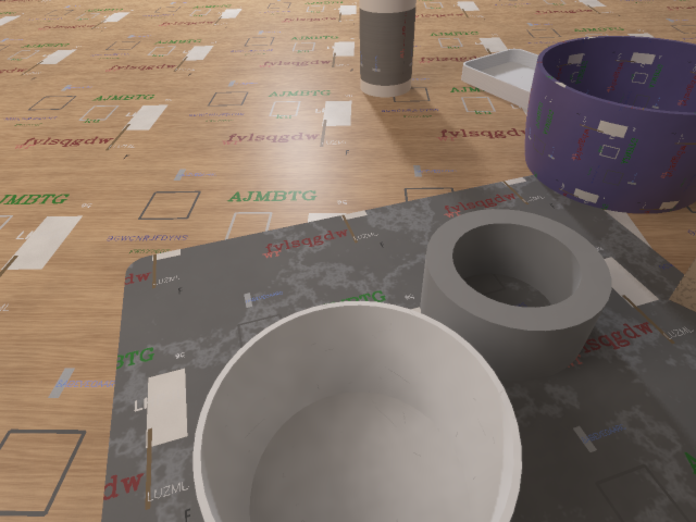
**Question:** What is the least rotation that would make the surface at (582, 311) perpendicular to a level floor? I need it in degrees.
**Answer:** 90 deg.

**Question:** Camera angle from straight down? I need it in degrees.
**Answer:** 47 deg.

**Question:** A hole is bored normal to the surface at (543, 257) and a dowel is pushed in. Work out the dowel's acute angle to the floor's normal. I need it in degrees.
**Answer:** 90 deg.

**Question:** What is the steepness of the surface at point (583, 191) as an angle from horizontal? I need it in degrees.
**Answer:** 78 deg.

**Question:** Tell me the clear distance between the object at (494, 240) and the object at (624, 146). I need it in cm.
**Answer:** 9.8 centimeters.

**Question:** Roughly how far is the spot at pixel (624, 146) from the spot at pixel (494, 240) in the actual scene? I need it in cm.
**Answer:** 13.5 centimeters.

